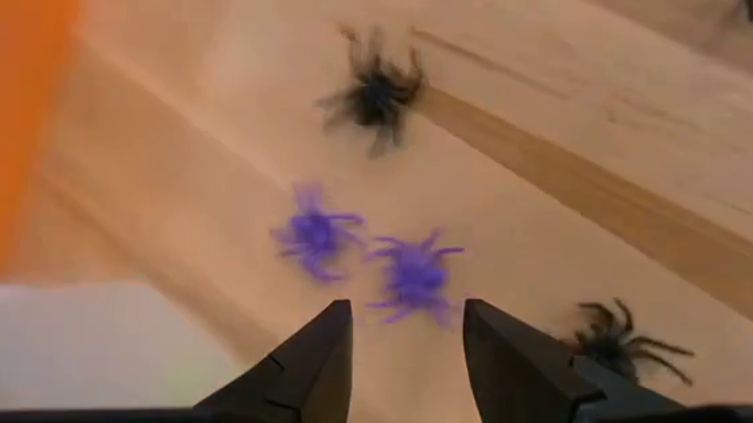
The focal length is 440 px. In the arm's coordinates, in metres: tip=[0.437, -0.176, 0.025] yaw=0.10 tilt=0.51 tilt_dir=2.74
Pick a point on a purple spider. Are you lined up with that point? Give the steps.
Purple spider: pixel (415, 275)
Going straight down, the gripper lands at: (444, 295)
Error right in the picture ≈ -0.010 m
Error up in the picture ≈ 0.005 m
Picture right, in the arm's axes = (cos(yaw), sin(yaw)) = (cos(0.10), sin(0.10)) = (0.995, 0.100)
Picture up, in the arm's axes = (-sin(yaw), cos(yaw)) = (-0.100, 0.995)
Move = error right × picture right + error up × picture up = -0.010 × (0.995, 0.100) + 0.005 × (-0.100, 0.995) = (-0.010, 0.004) m
Target = tip + move = (0.437, -0.176) + (-0.010, 0.004) = (0.427, -0.172) m
Length of the move = √((-0.010)² + 0.004²) = 0.011 m
Lined up (within 0.02 m)? 0.011 < 0.02, so yes
